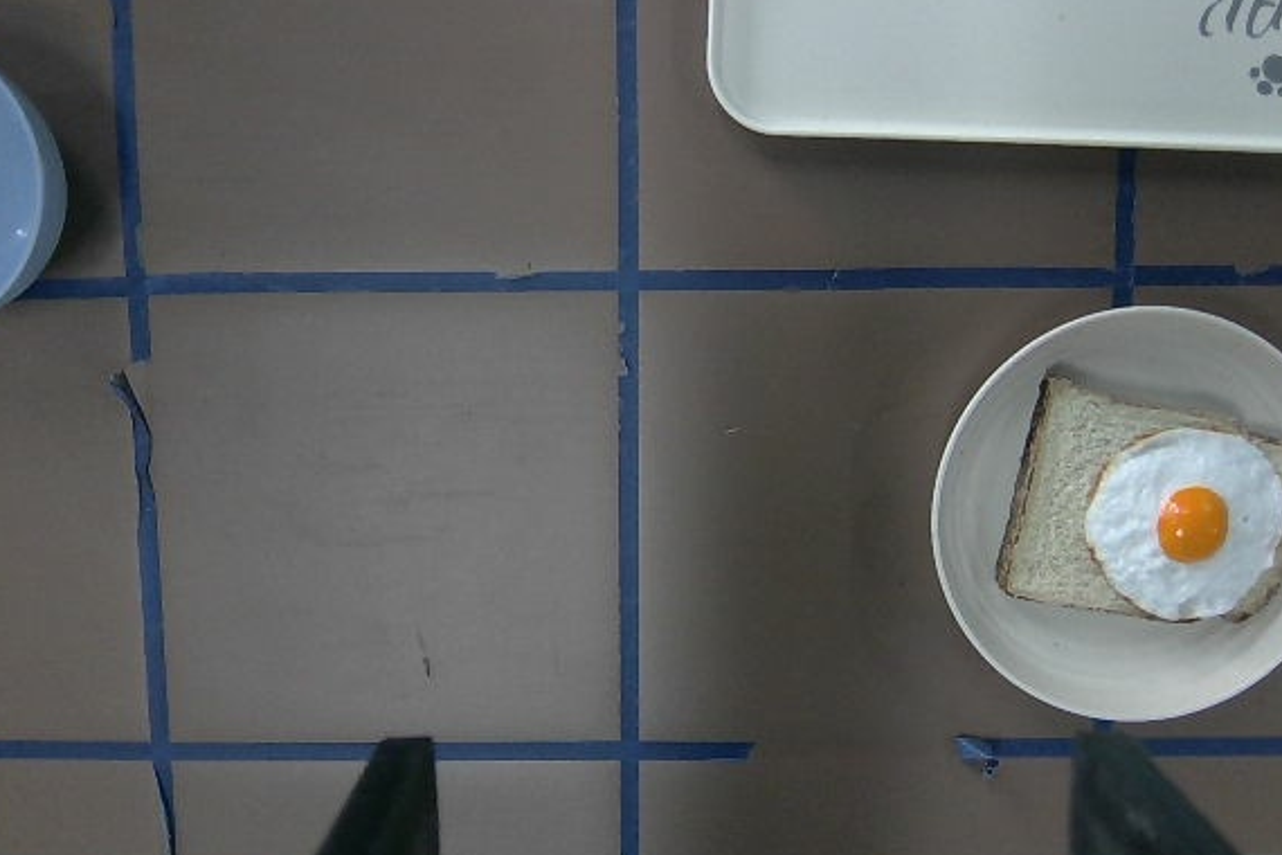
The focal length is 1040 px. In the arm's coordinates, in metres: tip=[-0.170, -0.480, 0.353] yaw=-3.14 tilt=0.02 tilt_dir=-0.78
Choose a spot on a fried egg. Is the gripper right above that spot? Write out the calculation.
Fried egg: at (1188, 502)
Going straight down, the gripper lands at: (696, 435)
Error right in the image ≈ 0.231 m
Error up in the image ≈ -0.029 m
Image right, in the arm's axes = (cos(yaw), sin(yaw)) = (cos(-3.14), sin(-3.14)) = (-1.000, -0.002)
Image up, in the arm's axes = (-sin(yaw), cos(yaw)) = (0.002, -1.000)
Move = error right × image right + error up × image up = 0.231 × (-1.000, -0.002) + (-0.029) × (0.002, -1.000) = (-0.231, 0.029) m
Target = tip + move = (-0.170, -0.480) + (-0.231, 0.029) = (-0.401, -0.451) m
Distance to move = √((-0.231)² + 0.029²) = 0.233 m
Lined up (within 0.02 m)? 0.233 ≥ 0.02, so no
